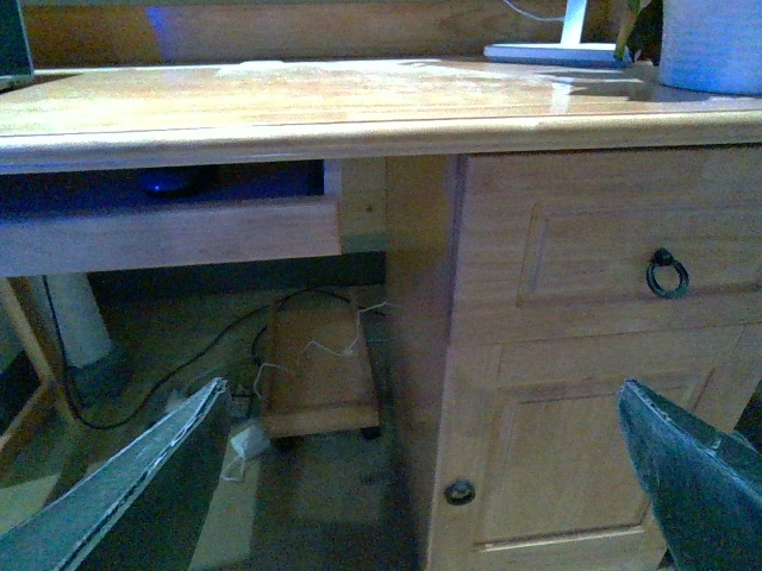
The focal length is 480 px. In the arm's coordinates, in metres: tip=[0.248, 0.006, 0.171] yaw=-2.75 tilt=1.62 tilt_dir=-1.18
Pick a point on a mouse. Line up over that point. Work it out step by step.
Mouse: at (174, 182)
Spot straight below the gripper: (418, 426)
Offset right in the picture ≈ -0.171 m
Offset up in the picture ≈ 0.288 m
Picture right, in the arm's axes = (cos(yaw), sin(yaw)) = (cos(-2.75), sin(-2.75)) = (-0.924, -0.382)
Picture up, in the arm's axes = (-sin(yaw), cos(yaw)) = (0.382, -0.924)
Move = offset right × picture right + offset up × picture up = -0.171 × (-0.924, -0.382) + 0.288 × (0.382, -0.924) = (0.268, -0.201) m
New position = tip + move = (0.248, 0.006) + (0.268, -0.201) = (0.516, -0.195) m
Distance to move = √(0.268² + (-0.201)²) = 0.335 m
Lined up already (within 0.02 m)? 0.335 ≥ 0.02, so no
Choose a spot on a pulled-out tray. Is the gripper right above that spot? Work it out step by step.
Pulled-out tray: at (180, 232)
Spot straight below the gripper: (418, 426)
Offset right in the picture ≈ -0.169 m
Offset up in the picture ≈ 0.273 m
Picture right, in the arm's axes = (cos(yaw), sin(yaw)) = (cos(-2.75), sin(-2.75)) = (-0.924, -0.382)
Picture up, in the arm's axes = (-sin(yaw), cos(yaw)) = (0.382, -0.924)
Move = offset right × picture right + offset up × picture up = -0.169 × (-0.924, -0.382) + 0.273 × (0.382, -0.924) = (0.260, -0.188) m
New position = tip + move = (0.248, 0.006) + (0.260, -0.188) = (0.508, -0.182) m
Distance to move = √(0.260² + (-0.188)²) = 0.321 m
Lined up (within 0.02 m)? 0.321 ≥ 0.02, so no
